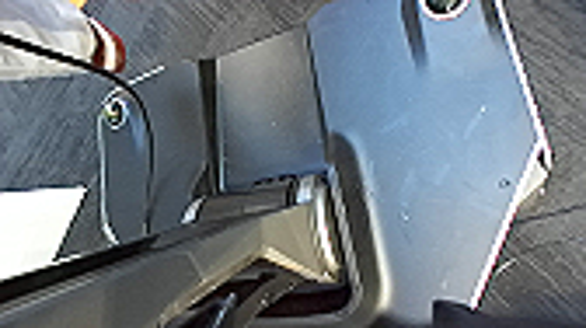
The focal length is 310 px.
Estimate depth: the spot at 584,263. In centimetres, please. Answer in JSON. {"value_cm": 48.5}
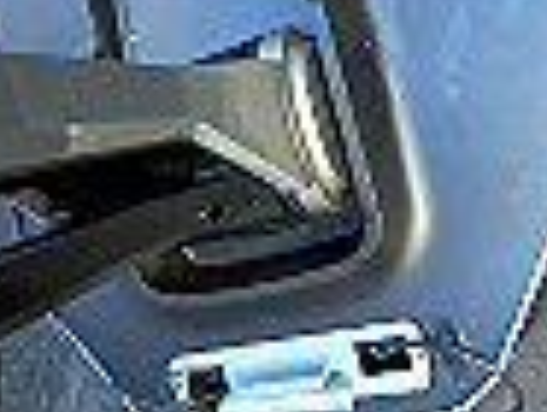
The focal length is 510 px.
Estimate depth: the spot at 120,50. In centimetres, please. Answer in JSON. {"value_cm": 46.5}
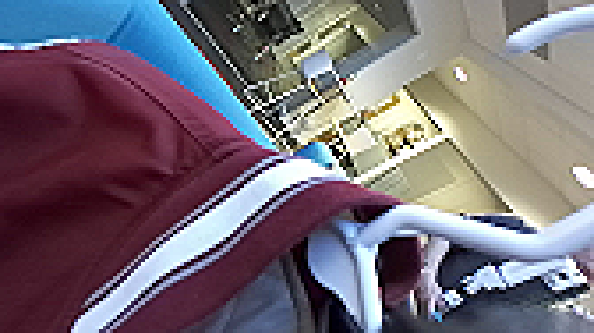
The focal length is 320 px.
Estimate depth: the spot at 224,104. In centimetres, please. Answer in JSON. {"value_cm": 80.3}
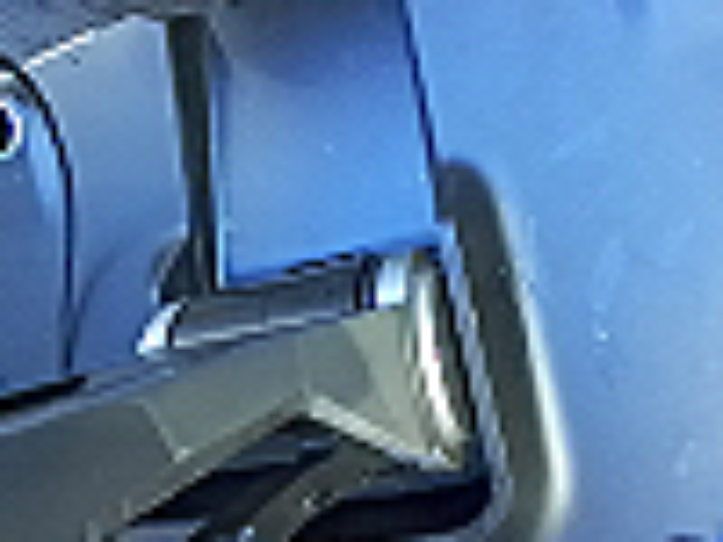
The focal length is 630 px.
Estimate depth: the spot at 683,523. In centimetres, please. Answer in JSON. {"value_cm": 34.0}
